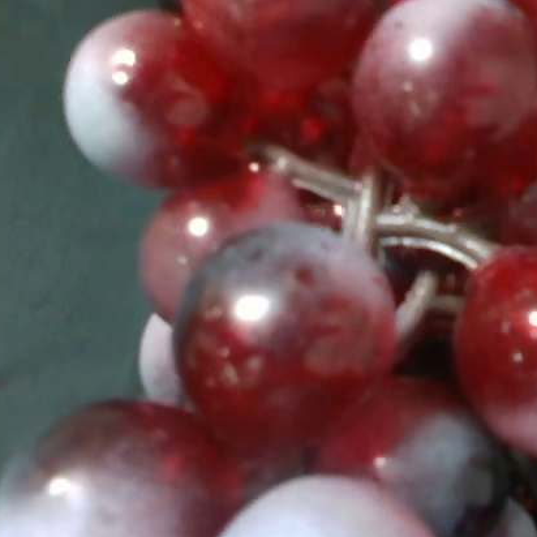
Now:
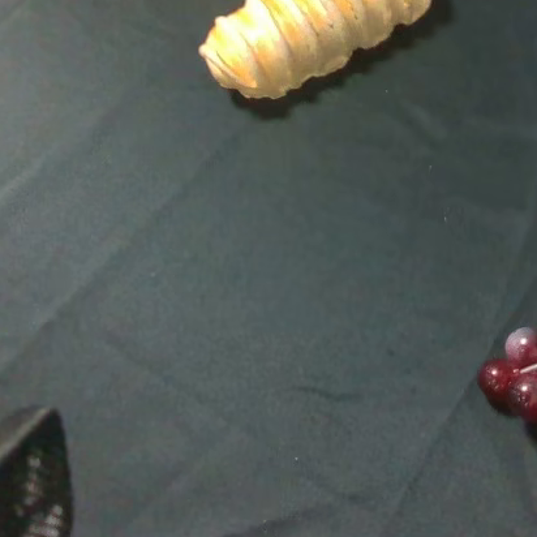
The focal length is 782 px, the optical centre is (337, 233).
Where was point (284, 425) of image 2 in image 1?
out of view
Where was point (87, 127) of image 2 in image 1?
out of view
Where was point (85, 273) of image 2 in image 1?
out of view
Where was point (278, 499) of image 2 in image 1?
out of view
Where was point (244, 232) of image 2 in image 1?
out of view
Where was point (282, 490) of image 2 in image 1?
out of view
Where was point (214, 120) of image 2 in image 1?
out of view
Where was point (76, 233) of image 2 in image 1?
out of view
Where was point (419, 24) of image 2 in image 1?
out of view
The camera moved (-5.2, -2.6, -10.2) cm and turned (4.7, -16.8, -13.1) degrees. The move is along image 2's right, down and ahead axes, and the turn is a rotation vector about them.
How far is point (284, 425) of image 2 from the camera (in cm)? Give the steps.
Match in image 1: out of view, so can't triangulate
Depth by eye ≈ 36.9 cm
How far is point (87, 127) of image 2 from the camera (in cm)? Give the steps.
Match in image 1: out of view, so can't triangulate
Depth by eye ≈ 50.3 cm
